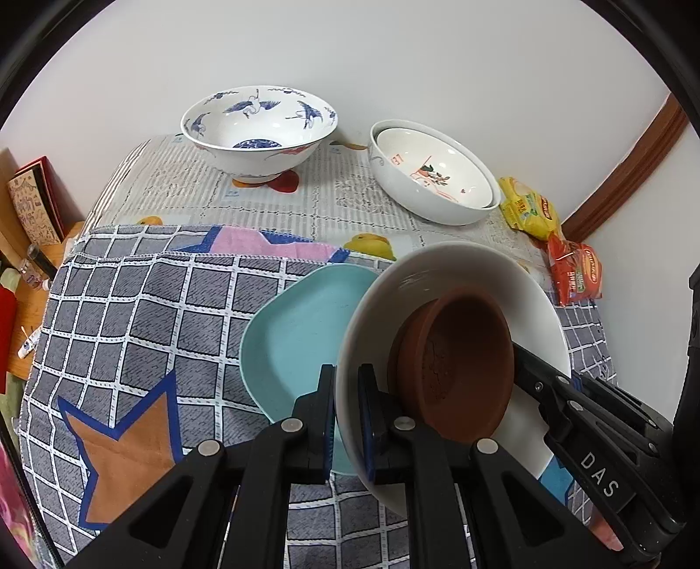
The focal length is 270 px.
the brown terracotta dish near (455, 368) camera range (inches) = 5
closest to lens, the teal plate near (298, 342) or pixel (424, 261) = pixel (424, 261)
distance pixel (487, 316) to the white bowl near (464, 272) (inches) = 1
